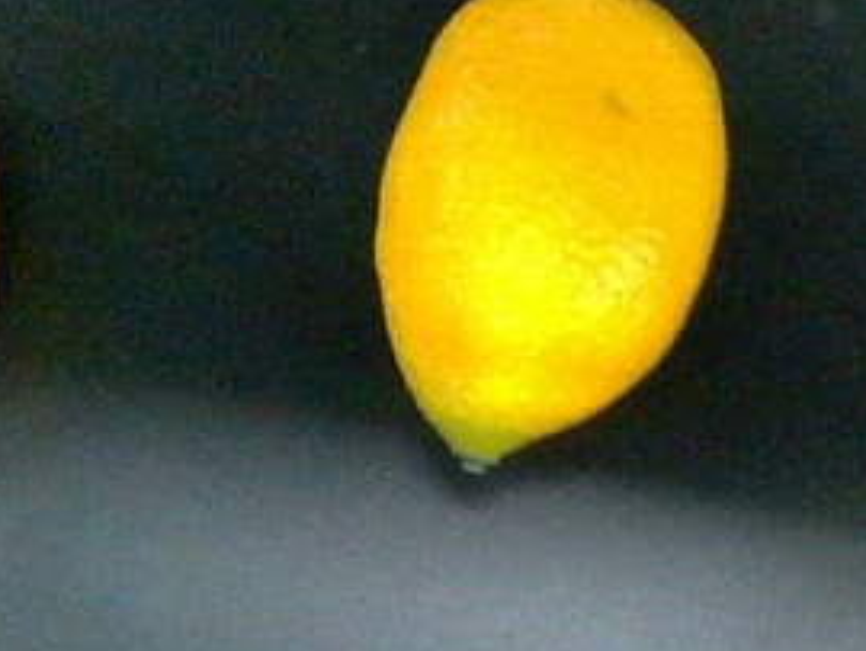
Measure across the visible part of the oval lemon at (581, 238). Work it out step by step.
Physical size ≈ 5.7 cm
Opposite edges: (389, 156), (696, 288)
Size in pixels = sqrt((696 - 389)^2 + (288 - 156)^2) = 334 px
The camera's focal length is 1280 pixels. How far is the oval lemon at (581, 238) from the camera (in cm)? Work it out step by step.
Distance = focal length * physical size / size in pixels = 1280 * 5.7 / 334 = 21.8 cm
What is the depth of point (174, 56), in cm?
26.9
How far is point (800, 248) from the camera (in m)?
0.267
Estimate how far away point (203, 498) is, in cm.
25.3
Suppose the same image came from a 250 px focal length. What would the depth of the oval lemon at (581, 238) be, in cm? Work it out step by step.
Distance = focal length * physical size / size in pixels = 250 * 5.7 / 334 = 4.3 cm
